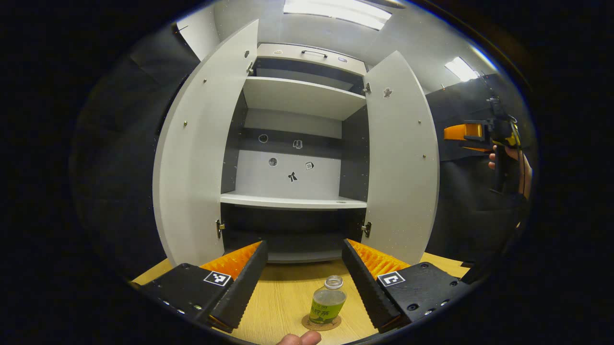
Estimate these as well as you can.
> need distance the point at x=380, y=191 to the point at x=203, y=225
In centimeters, please. No need to be exact. Spell it out.
forty-six centimetres
> Looking at this photo, what's the depth of the point at x=402, y=245? In centimeters, please. No need to be exact. Spell it out.
thirty centimetres
> Depth to the point at x=272, y=222, please. In centimeters, please. No need to be exact. Spell it out.
sixty-four centimetres
> is the point at x=203, y=225 more distant from the lens than the point at x=380, y=191
(Y/N)
N
> Guess how far the point at x=392, y=243 is from the lens. In centimeters, please. No need to be exact. Spell it out.
thirty-four centimetres
> Along the viewing direction, how far away is the point at x=381, y=76? In centimeters, please. No need to be exact. Spell it out.
thirty-eight centimetres
> What's the straight distance from the point at x=347, y=76 over to the point at x=392, y=243? In centimeters, please. No need to be exact. Spell it out.
seventy-one centimetres
